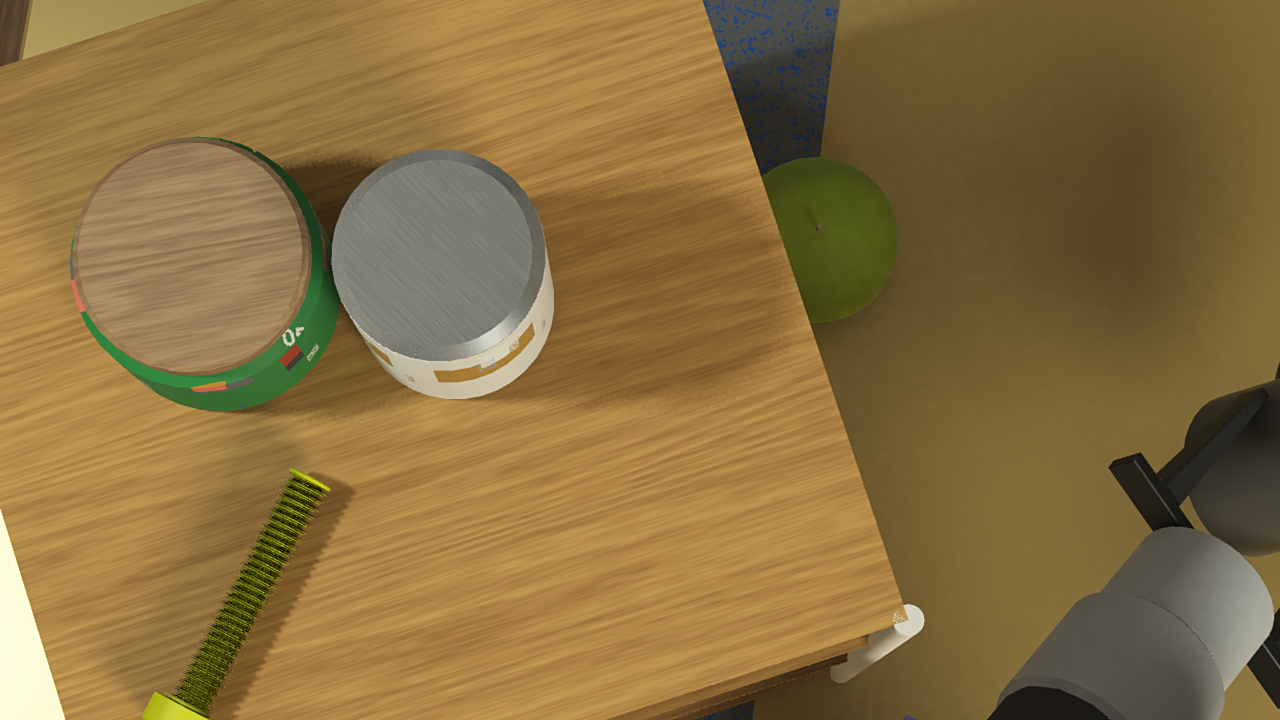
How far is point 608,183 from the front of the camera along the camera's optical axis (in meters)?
1.372

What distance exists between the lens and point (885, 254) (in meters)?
1.804

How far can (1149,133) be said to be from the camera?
1.865 meters

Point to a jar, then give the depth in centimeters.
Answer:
[205, 273], 126.9 centimeters

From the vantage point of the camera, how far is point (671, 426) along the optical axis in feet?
4.471

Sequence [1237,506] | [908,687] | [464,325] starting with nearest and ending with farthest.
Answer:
[464,325] → [1237,506] → [908,687]

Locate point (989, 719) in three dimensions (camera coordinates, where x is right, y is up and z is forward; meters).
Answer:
(0.136, -0.140, 1.582)

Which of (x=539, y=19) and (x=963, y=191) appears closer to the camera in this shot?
(x=539, y=19)

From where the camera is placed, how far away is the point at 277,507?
1.346 metres

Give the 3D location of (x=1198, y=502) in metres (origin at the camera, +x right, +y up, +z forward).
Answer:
(0.236, -0.060, 1.715)

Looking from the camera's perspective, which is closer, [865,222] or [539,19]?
[539,19]

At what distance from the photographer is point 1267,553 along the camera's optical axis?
1.727 meters

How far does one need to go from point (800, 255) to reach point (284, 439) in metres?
0.474

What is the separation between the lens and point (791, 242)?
1791 mm

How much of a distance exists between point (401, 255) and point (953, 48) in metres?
0.670

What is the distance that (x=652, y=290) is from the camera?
1368mm

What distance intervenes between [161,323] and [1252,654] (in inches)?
21.90
